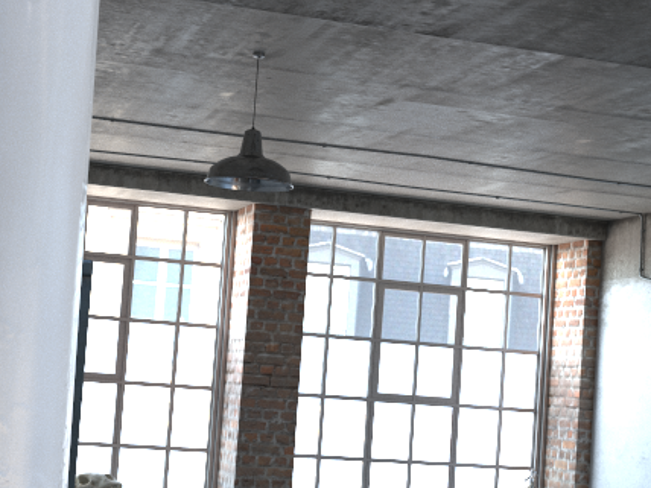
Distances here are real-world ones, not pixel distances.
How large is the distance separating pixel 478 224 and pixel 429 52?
5.84 meters

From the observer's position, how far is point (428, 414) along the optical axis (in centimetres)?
1371

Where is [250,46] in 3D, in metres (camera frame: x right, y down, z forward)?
(-0.42, -1.10, 7.51)

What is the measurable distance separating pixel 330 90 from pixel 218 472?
552 centimetres

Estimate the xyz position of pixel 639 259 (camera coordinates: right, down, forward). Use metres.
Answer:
(2.96, 0.15, 12.80)

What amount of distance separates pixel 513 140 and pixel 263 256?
349cm

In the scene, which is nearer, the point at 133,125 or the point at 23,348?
the point at 23,348

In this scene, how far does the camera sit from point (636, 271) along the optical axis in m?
12.9

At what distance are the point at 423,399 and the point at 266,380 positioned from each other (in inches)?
79.2

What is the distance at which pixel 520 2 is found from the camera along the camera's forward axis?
15.6 ft

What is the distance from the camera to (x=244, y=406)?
12.3 metres

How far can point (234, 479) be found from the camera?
12.3 m

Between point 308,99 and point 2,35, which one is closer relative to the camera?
point 2,35

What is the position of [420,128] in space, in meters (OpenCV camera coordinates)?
(0.66, -0.81, 9.50)

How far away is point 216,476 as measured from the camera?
42.3 feet

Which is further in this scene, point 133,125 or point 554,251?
point 554,251

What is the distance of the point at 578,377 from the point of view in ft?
44.1

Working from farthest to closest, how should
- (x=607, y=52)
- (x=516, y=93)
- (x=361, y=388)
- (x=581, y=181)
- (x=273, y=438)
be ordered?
(x=361, y=388), (x=273, y=438), (x=581, y=181), (x=516, y=93), (x=607, y=52)

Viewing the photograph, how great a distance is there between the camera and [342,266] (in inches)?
534

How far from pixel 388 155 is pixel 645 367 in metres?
3.61

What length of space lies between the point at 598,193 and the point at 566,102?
360 centimetres

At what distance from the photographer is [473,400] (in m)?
13.9

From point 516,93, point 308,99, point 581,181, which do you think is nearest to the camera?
point 516,93
